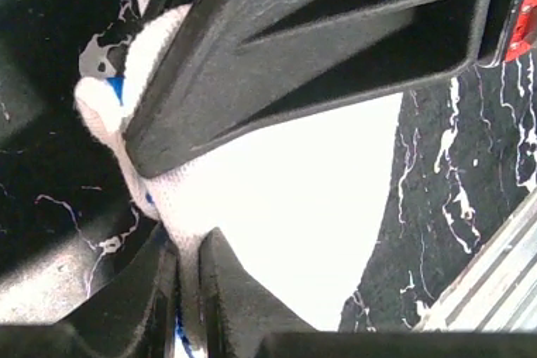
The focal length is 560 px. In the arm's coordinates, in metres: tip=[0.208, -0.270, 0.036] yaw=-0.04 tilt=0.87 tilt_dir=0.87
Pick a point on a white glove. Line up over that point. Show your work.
White glove: at (316, 190)
Spot straight below the gripper: (142, 213)
Gap right in the picture ≈ 0.062 m
Gap up in the picture ≈ 0.000 m
Picture right, in the arm's axes = (cos(yaw), sin(yaw)) = (cos(-0.04), sin(-0.04)) = (0.999, -0.040)
Picture up, in the arm's axes = (-sin(yaw), cos(yaw)) = (0.040, 0.999)
Move = gap right · picture right + gap up · picture up = 0.062 · (0.999, -0.040) + 0.000 · (0.040, 0.999) = (0.062, -0.002) m
Goal = tip + move = (0.208, -0.270) + (0.062, -0.002) = (0.270, -0.272) m
Length of the move = √(0.062² + (-0.002)²) = 0.062 m
Lined up before the move (within 0.02 m)? 0.062 ≥ 0.02, so no
